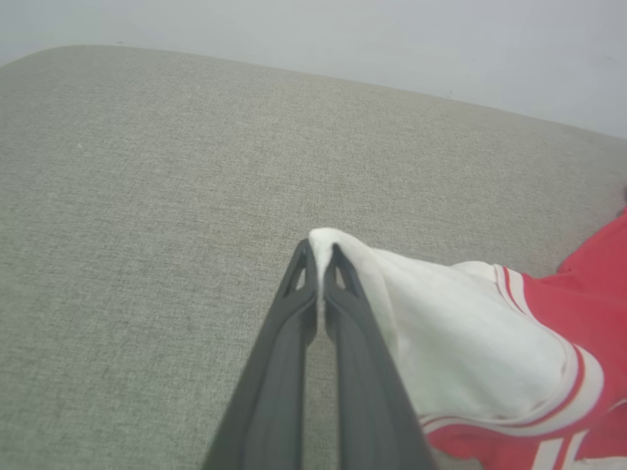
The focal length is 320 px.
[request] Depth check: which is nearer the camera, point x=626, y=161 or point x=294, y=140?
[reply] point x=294, y=140
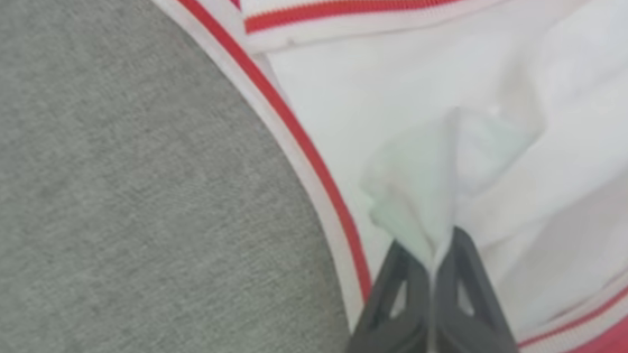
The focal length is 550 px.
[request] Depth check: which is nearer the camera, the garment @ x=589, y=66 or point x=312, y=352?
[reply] the garment @ x=589, y=66
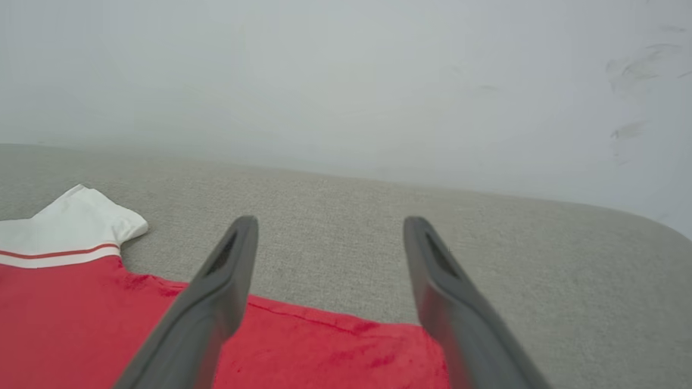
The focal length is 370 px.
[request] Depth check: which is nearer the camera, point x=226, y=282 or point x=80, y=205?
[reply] point x=226, y=282
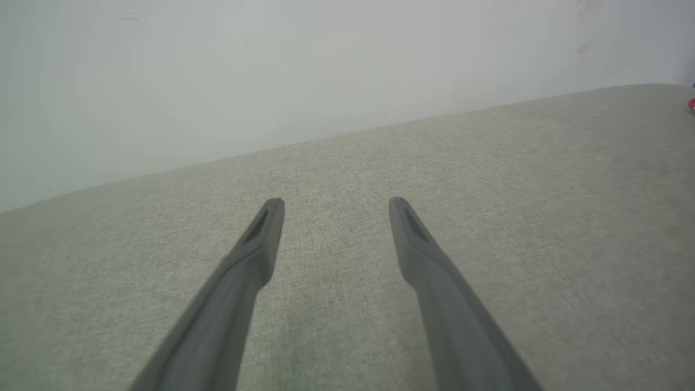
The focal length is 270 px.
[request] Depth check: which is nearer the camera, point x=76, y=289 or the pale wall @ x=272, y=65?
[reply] point x=76, y=289
